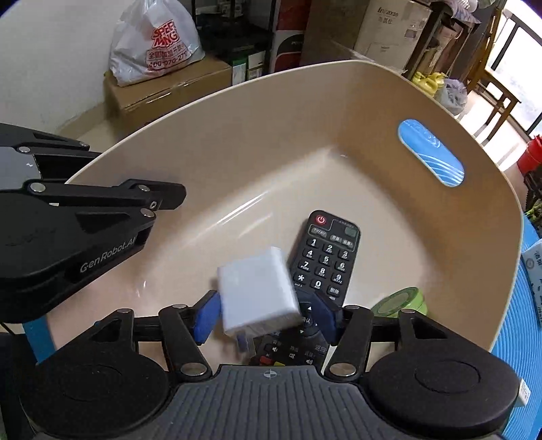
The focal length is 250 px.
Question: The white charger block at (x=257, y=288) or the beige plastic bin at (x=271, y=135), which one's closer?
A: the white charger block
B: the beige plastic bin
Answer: A: the white charger block

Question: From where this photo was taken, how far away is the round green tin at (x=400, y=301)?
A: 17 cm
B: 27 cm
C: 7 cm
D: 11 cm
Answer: A: 17 cm

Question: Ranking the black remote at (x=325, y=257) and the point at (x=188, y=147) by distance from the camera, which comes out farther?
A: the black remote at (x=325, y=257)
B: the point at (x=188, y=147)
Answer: A: the black remote at (x=325, y=257)

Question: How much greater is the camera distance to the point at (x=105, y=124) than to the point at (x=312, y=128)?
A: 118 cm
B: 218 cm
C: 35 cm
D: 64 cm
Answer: D: 64 cm

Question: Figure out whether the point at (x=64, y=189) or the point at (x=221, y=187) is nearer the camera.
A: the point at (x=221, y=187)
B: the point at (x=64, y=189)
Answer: B: the point at (x=64, y=189)

